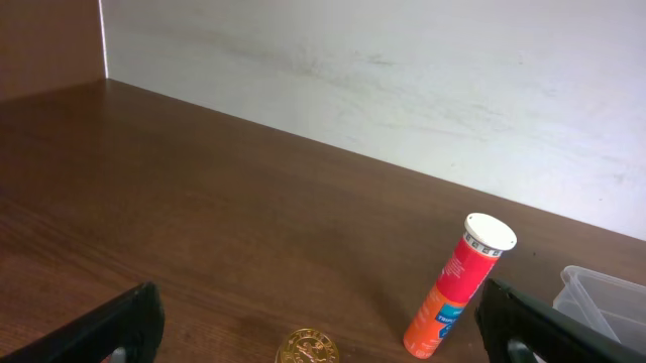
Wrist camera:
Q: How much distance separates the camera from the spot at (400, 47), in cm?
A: approximately 53.5 cm
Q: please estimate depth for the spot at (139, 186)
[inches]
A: approximately 15.6 in
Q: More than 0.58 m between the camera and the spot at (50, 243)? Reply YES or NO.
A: NO
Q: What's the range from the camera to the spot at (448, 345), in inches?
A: approximately 11.7 in
